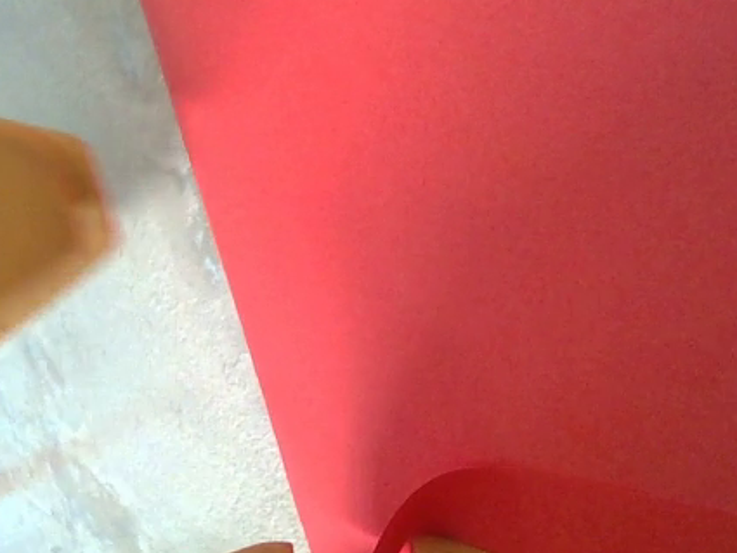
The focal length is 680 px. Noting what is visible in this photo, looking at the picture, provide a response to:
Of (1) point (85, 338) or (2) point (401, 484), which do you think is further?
(1) point (85, 338)

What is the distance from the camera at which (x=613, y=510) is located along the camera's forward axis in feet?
0.218

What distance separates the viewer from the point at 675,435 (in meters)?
0.060

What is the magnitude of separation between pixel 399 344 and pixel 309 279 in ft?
0.053

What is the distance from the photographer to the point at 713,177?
5.2 cm

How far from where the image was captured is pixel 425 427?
0.083m

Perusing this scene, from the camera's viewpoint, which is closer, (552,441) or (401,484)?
(552,441)

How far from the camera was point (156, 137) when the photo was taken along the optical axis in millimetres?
108

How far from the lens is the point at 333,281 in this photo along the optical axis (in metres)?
0.087

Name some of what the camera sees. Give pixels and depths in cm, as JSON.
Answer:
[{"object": "paper", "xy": [581, 207], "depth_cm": 6.0}]

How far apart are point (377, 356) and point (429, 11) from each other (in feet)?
0.134

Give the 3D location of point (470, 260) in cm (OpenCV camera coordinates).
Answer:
(1.0, -0.2, 7.0)

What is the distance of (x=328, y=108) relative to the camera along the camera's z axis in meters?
0.078

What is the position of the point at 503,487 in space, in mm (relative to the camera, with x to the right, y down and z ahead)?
(15, 24, 75)

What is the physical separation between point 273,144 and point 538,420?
47mm

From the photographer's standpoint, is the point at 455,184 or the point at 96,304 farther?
the point at 96,304

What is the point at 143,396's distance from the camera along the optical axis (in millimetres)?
148

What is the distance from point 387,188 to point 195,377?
6.7 centimetres
